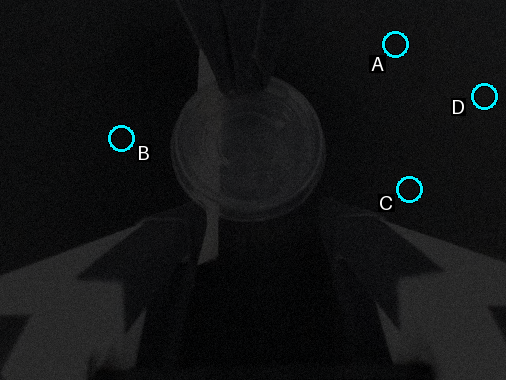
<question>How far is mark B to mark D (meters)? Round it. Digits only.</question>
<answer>0.13</answer>
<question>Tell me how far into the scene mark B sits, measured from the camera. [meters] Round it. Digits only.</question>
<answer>0.18</answer>
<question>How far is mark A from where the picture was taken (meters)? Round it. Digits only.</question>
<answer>0.19</answer>
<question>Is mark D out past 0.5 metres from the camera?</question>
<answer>no</answer>
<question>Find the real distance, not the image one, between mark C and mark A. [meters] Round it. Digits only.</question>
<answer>0.06</answer>
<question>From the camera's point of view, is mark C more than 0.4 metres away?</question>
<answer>no</answer>
